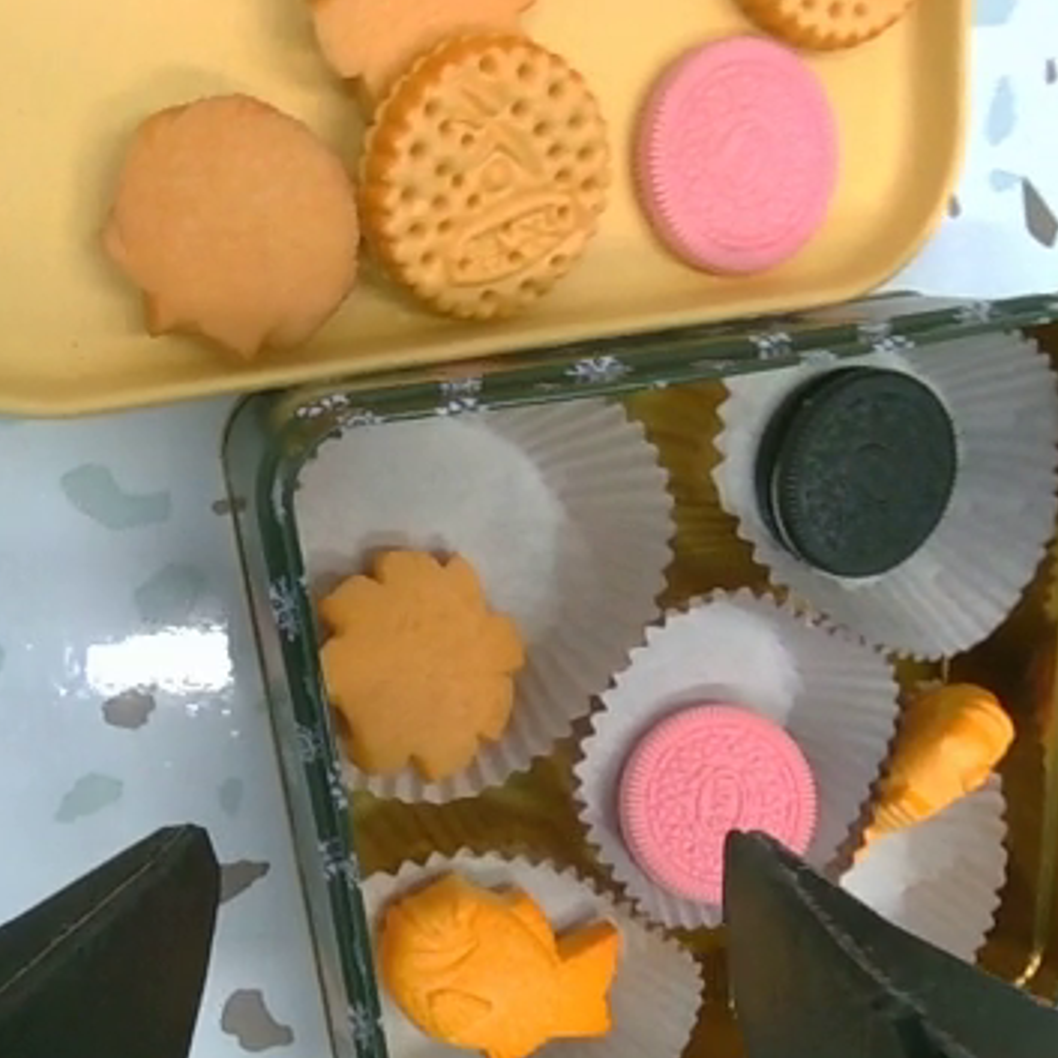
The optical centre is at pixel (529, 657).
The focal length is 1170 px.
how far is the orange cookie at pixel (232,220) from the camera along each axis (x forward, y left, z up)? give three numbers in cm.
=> (19.0, 4.8, 7.1)
